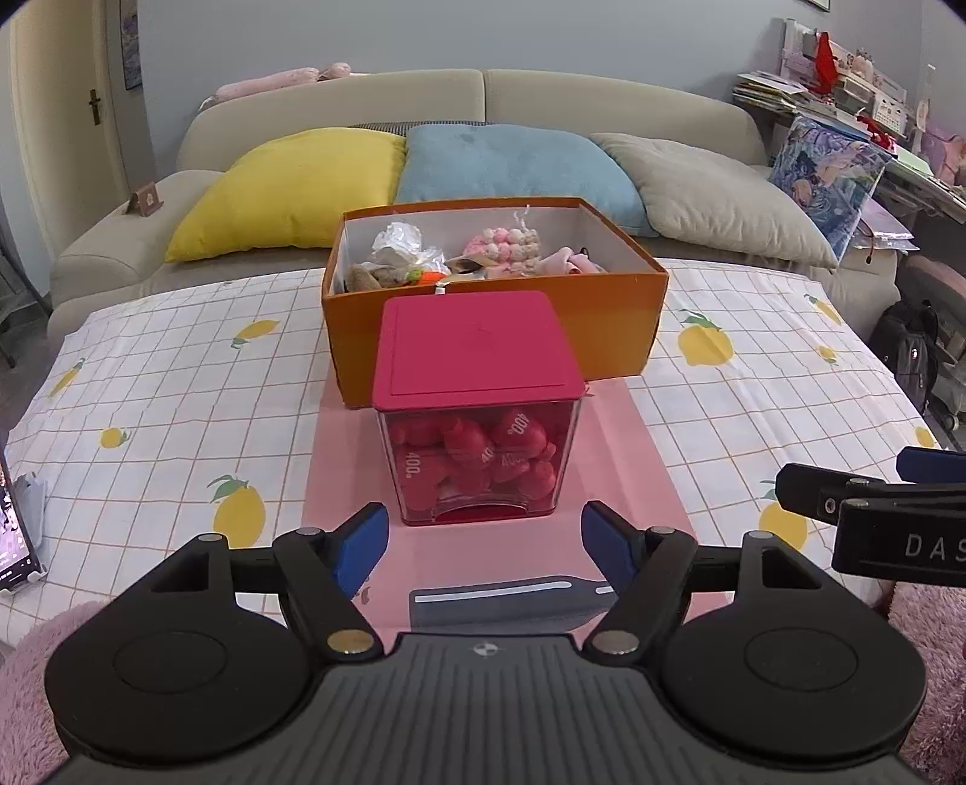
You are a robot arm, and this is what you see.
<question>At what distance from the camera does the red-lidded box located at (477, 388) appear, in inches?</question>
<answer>9.6</answer>
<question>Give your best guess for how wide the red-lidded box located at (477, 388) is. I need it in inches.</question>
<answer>4.3</answer>
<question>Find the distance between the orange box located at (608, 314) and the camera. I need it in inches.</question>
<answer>14.7</answer>
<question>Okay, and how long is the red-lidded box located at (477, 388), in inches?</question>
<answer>6.4</answer>
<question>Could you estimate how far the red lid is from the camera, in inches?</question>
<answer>10.7</answer>
